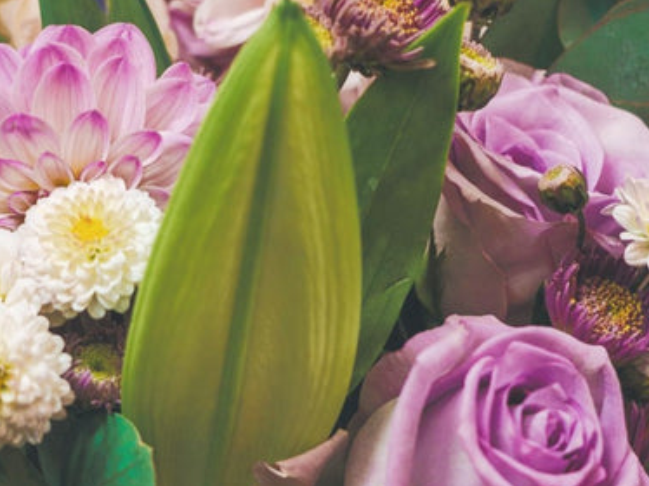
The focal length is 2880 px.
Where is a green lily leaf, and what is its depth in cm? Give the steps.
Position in the image: (399, 177)
Opposite edges: (356, 382), (457, 7)
Size in the image = √((457 - 356)² + (382 - 7)²) = 388 px
Actual size ≈ 6.9 cm
Distance = focal length × actual size / size in the image = 2880 × 6.9 / 388 = 51.2 cm
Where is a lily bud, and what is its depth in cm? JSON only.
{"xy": [250, 290], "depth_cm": 48.8}
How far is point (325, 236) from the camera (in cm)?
48.5
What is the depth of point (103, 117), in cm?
51.0
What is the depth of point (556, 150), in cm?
51.8
